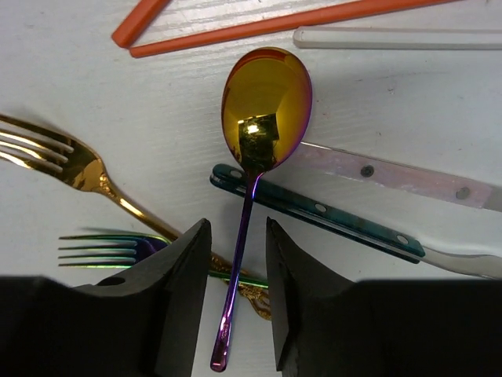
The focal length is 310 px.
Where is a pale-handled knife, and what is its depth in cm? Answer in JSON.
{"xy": [392, 177], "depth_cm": 15.2}
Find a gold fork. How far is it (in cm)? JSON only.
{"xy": [55, 156], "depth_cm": 16.1}
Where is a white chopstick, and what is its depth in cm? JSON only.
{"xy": [401, 38], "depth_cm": 13.2}
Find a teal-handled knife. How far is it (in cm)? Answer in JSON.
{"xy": [314, 209], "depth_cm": 15.6}
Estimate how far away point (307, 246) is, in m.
0.17
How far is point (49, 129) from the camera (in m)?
0.16
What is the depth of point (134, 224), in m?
0.18
